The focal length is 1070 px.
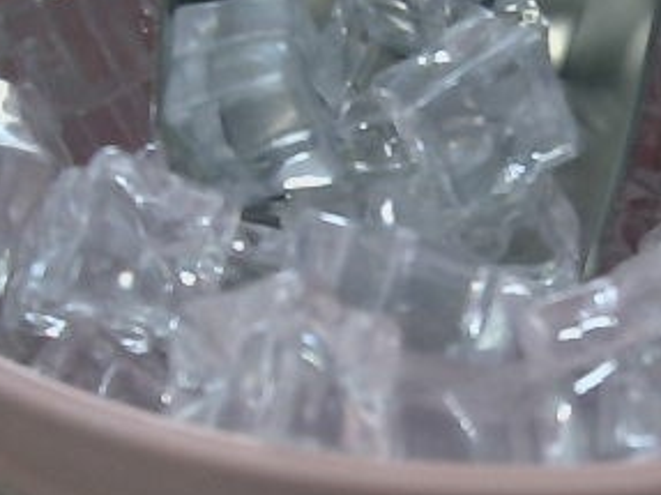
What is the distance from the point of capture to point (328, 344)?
0.455ft

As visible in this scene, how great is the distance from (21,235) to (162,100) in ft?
0.138

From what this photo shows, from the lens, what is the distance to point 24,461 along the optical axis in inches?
4.87

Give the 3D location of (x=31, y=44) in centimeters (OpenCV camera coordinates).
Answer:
(-5.2, -3.6, 19.8)

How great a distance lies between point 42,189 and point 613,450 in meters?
0.089

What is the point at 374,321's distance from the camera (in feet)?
0.470

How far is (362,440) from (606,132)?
9.5cm

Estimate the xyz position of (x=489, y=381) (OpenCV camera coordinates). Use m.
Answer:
(0.020, 0.017, 0.137)

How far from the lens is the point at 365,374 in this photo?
0.134 metres

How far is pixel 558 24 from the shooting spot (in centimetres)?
20.8

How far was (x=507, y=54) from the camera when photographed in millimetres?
192

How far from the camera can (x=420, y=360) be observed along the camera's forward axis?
0.457 ft

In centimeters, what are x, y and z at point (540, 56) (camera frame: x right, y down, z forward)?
(3.8, -3.5, 19.3)

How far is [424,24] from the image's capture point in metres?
0.199

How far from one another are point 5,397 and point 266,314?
0.131 ft

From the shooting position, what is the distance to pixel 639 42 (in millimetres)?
200

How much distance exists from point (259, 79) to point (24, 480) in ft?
0.274
